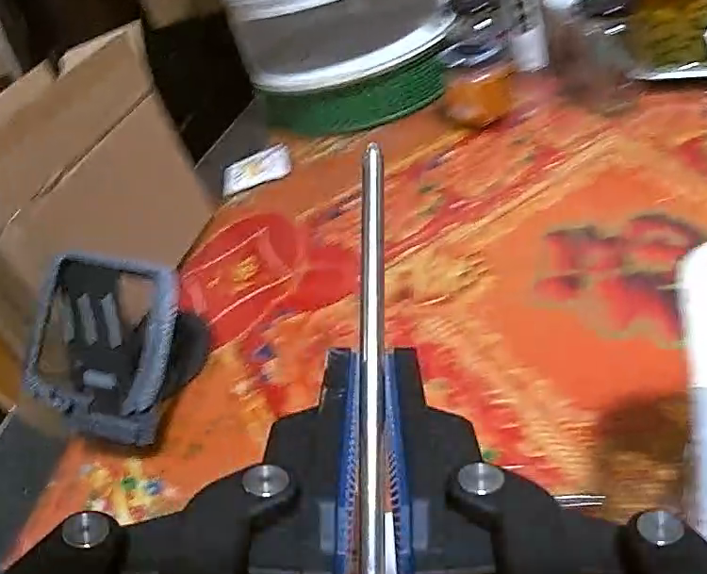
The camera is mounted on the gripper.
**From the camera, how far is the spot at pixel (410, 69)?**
58.1 cm.

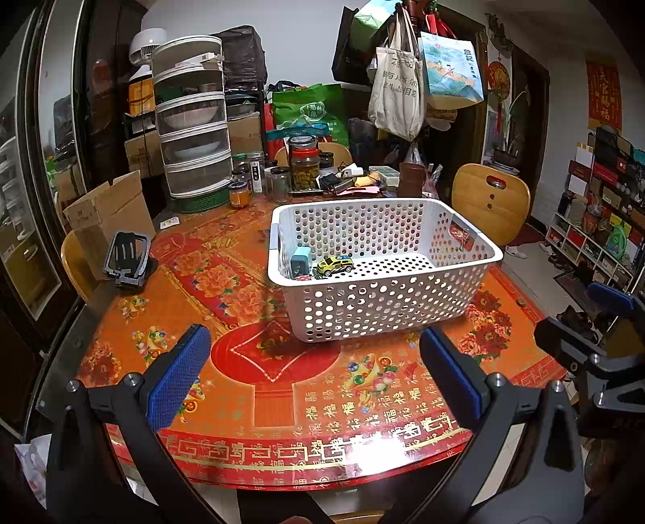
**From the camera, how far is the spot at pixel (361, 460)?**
19.0 cm.

